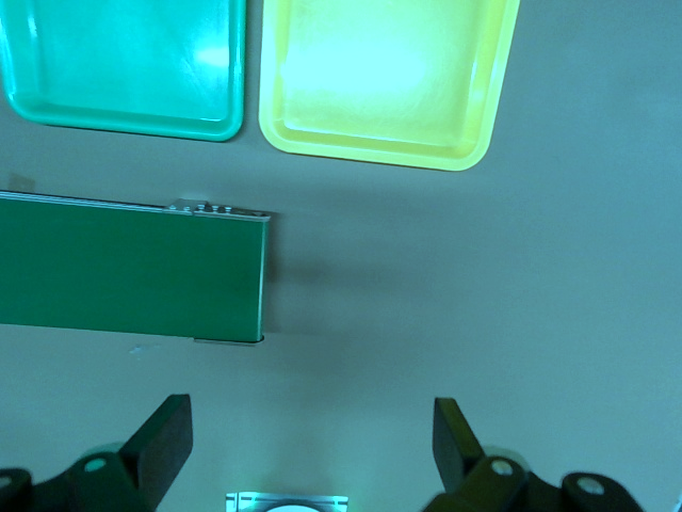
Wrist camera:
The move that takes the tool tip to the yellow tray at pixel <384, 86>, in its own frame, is 6.1cm right, 21.9cm up and 33.8cm forward.
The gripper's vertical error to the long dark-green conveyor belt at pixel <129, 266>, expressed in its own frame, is 1.5cm up.
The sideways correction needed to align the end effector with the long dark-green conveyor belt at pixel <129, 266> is 22.7cm left.
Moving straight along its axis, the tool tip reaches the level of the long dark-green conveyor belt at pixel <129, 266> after 30.2cm.
